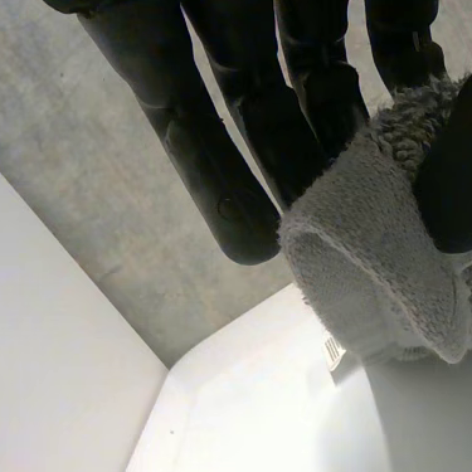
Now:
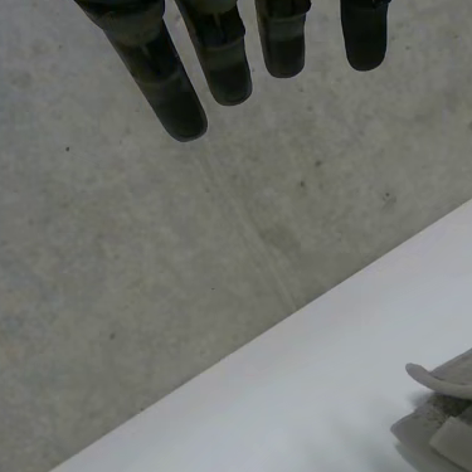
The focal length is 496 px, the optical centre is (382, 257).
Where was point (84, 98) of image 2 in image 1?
out of view
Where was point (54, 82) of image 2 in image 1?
out of view
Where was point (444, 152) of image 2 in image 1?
out of view
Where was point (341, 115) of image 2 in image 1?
out of view
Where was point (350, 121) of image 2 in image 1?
out of view
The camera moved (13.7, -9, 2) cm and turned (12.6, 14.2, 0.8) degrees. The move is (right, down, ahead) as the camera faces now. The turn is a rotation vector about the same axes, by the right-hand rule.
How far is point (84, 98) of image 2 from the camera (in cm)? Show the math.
In image 1: out of view, so can't triangulate
Estimated depth ≈ 58.4 cm
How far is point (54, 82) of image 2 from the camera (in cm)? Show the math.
In image 1: out of view, so can't triangulate
Estimated depth ≈ 57.0 cm
